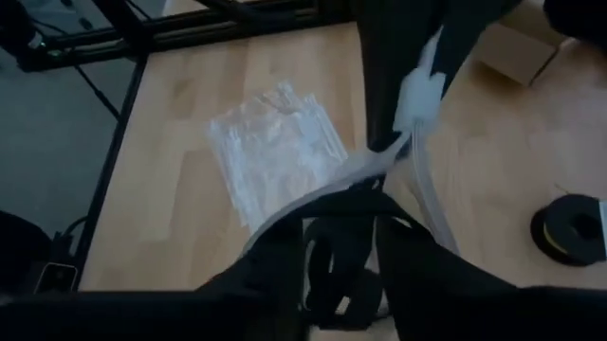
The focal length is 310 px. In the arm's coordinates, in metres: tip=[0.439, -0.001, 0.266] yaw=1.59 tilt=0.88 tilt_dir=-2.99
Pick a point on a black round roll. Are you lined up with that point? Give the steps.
Black round roll: pixel (568, 232)
Going straight down, the gripper lands at: (356, 304)
Offset right in the picture ≈ 0.212 m
Offset up in the picture ≈ 0.057 m
Picture right, in the arm's axes = (cos(yaw), sin(yaw)) = (cos(1.59), sin(1.59)) = (-0.019, 1.000)
Picture up, in the arm's axes = (-sin(yaw), cos(yaw)) = (-1.000, -0.019)
Move = offset right × picture right + offset up × picture up = 0.212 × (-0.019, 1.000) + 0.057 × (-1.000, -0.019) = (-0.061, 0.211) m
Target = tip + move = (0.439, -0.001) + (-0.061, 0.211) = (0.378, 0.210) m
Length of the move = √((-0.061)² + 0.211²) = 0.220 m
Lined up (within 0.02 m)? 0.220 ≥ 0.02, so no
